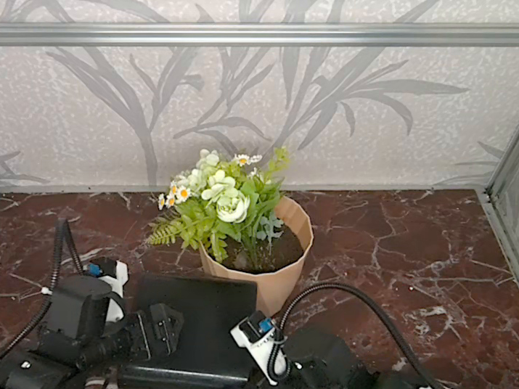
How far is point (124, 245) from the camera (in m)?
1.128
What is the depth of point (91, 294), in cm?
60.3
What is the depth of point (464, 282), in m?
1.071
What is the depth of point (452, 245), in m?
1.130
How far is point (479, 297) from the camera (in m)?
1.050
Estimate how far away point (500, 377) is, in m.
0.944
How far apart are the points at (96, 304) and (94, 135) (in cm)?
64.3
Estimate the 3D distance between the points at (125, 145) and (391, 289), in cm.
64.1
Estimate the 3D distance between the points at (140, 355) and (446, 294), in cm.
65.8
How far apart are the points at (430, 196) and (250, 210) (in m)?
0.611
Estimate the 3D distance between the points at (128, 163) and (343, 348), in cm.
76.1
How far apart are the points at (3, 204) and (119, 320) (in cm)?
69.2
